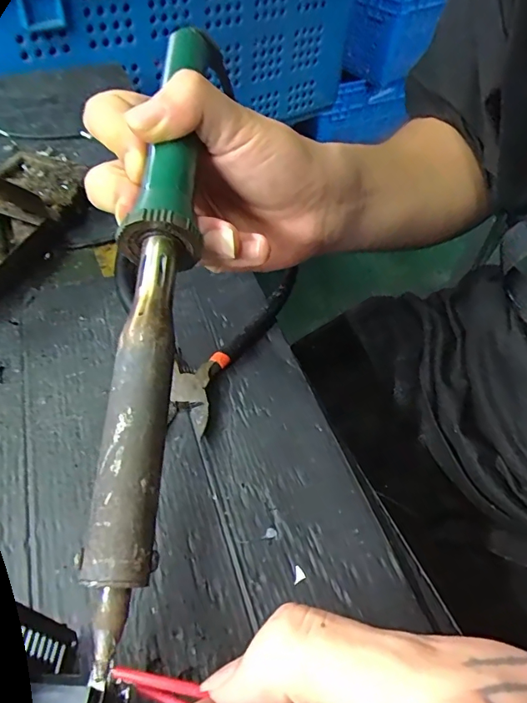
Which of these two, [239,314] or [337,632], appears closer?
[337,632]

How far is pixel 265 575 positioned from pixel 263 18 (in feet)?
2.116

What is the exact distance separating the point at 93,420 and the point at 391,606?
0.531 feet

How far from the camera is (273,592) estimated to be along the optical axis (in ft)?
0.634

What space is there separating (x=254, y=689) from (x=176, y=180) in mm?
176

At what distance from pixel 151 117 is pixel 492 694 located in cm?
21.1

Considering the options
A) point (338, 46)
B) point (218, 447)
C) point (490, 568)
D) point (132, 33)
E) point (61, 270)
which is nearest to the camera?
point (218, 447)

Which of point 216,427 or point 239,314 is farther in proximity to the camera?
point 239,314

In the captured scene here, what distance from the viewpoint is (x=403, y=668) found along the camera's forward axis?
0.359 ft

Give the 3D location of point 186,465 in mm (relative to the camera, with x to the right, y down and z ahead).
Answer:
(-37, 55, 227)

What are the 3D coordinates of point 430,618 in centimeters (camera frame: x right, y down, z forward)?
(6.8, 10.8, 19.1)

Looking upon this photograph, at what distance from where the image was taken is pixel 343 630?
0.394ft

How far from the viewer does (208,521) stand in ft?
0.694

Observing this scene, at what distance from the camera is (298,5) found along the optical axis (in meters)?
0.607

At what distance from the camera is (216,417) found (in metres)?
0.246

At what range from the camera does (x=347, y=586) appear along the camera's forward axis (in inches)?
7.69

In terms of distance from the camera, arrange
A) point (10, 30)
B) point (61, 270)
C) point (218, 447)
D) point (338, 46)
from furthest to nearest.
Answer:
point (338, 46) → point (10, 30) → point (61, 270) → point (218, 447)

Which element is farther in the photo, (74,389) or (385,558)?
(74,389)

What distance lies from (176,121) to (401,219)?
0.560 feet

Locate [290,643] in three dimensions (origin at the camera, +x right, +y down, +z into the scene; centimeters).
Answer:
(0.7, 7.4, 12.0)

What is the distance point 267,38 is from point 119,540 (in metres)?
0.669

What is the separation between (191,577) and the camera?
0.642 ft

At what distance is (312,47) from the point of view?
0.676 meters
